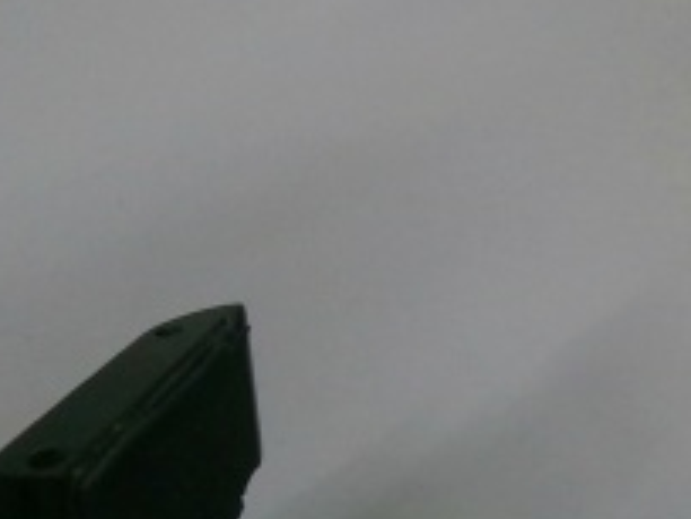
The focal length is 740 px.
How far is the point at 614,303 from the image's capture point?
15.4 cm

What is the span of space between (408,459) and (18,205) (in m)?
0.10

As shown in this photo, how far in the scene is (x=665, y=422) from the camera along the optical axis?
0.14 meters

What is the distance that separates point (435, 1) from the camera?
0.722 feet

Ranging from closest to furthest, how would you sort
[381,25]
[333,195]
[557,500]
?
[557,500]
[333,195]
[381,25]

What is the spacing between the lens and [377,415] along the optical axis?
0.461 feet

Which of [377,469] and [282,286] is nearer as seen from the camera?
[377,469]

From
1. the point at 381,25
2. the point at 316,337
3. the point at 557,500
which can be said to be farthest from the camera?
the point at 381,25

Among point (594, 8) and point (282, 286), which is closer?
point (282, 286)

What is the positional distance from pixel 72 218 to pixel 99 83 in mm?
43

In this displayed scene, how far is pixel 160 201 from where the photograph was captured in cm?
17.4

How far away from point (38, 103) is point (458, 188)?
0.334 ft

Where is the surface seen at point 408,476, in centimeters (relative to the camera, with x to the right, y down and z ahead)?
(1.1, 3.9, 13.3)

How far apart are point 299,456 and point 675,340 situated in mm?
81

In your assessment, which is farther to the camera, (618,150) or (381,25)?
(381,25)

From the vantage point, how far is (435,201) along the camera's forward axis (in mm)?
173

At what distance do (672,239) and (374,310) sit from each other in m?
0.07

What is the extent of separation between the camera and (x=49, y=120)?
0.19m

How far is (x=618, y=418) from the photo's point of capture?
137mm

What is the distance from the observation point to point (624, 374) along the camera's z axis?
0.470 ft

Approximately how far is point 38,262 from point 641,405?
0.414 feet

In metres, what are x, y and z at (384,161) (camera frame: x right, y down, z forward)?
(0.010, -0.024, 0.181)

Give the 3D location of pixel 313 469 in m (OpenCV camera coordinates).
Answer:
(-0.005, 0.038, 0.135)
